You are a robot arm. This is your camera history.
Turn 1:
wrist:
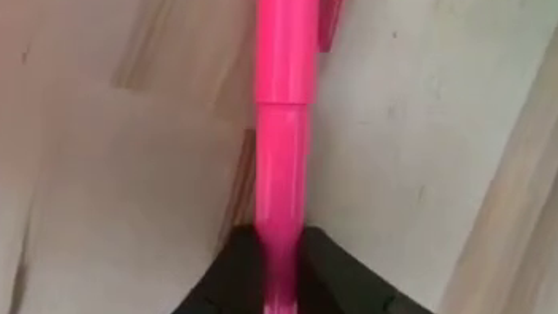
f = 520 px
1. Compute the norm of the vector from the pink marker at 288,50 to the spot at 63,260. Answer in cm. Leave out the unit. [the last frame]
6.4
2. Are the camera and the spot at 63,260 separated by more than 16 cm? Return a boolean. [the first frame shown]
false
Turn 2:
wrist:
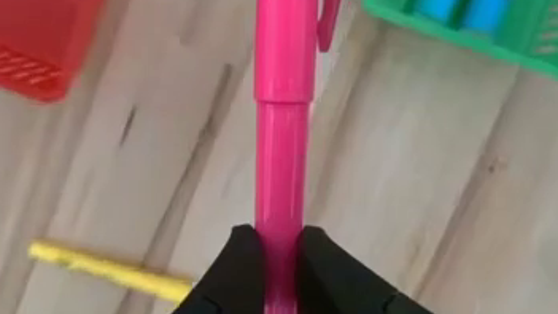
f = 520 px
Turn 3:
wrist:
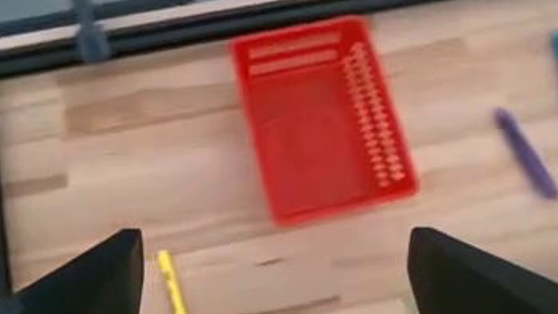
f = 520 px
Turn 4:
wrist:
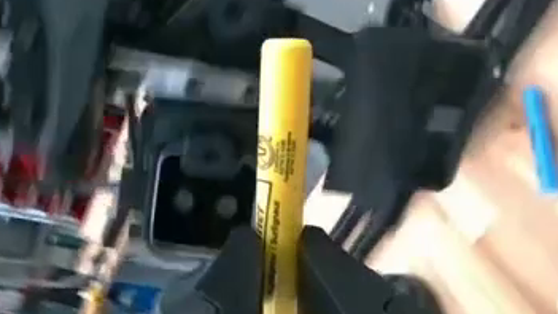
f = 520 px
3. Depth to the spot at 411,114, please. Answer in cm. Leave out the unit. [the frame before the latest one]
47.8
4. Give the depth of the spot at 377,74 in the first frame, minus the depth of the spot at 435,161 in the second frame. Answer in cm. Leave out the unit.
-18.4
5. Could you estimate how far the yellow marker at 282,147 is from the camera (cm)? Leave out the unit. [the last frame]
9.6
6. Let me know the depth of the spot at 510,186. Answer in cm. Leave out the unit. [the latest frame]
58.7
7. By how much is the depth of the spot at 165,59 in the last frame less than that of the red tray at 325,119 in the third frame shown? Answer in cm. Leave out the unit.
28.2
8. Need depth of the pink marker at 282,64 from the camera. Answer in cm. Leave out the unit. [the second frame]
9.3
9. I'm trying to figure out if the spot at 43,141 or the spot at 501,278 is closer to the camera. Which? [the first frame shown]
spot at 43,141
